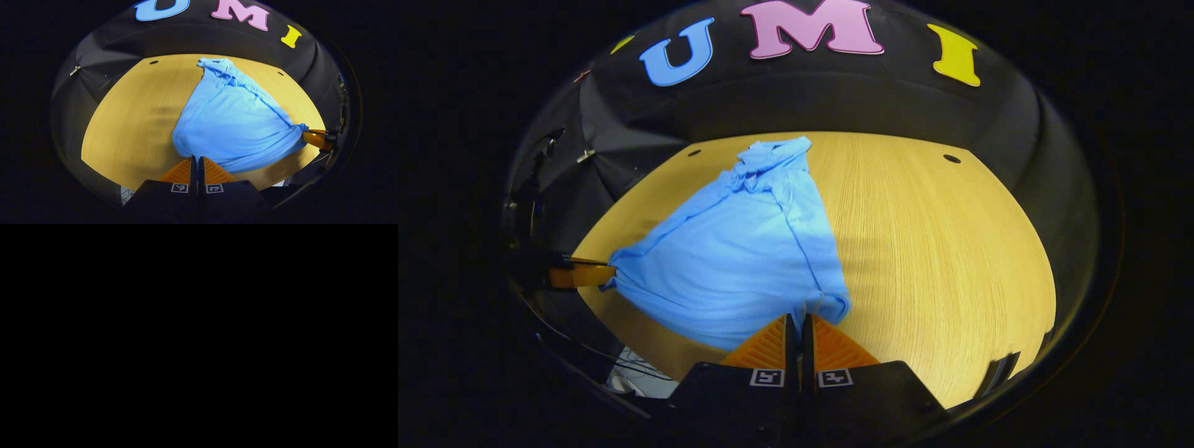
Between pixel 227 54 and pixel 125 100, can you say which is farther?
pixel 227 54

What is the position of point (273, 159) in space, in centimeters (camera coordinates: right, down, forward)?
(16.3, 11.3, 14.7)

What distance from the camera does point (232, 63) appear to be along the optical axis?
1.444 feet

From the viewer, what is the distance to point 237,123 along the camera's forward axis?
0.213 m

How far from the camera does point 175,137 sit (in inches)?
7.29

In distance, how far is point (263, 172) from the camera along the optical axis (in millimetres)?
137

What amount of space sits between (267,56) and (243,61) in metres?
0.226

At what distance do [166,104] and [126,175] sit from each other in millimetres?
221

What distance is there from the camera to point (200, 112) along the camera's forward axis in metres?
0.230

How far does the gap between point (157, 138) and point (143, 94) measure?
0.182 meters

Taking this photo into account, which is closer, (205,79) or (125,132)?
(125,132)

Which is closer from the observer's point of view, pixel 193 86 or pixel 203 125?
pixel 203 125

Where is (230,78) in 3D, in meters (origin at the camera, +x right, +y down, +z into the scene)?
(0.107, -0.135, 0.301)

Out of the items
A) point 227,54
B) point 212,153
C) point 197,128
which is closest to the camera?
point 212,153

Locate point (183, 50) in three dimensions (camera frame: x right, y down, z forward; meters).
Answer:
(-0.092, -0.446, 0.492)

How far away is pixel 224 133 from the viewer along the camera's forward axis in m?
0.198

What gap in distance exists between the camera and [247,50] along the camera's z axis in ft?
1.501

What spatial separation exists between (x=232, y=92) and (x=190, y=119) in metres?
0.163

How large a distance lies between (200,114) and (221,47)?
538mm

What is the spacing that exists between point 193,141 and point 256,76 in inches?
17.47

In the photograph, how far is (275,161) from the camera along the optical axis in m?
0.145

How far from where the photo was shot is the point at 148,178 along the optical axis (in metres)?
0.129

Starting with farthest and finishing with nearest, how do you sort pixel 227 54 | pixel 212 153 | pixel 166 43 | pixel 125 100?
pixel 227 54 > pixel 166 43 > pixel 125 100 > pixel 212 153
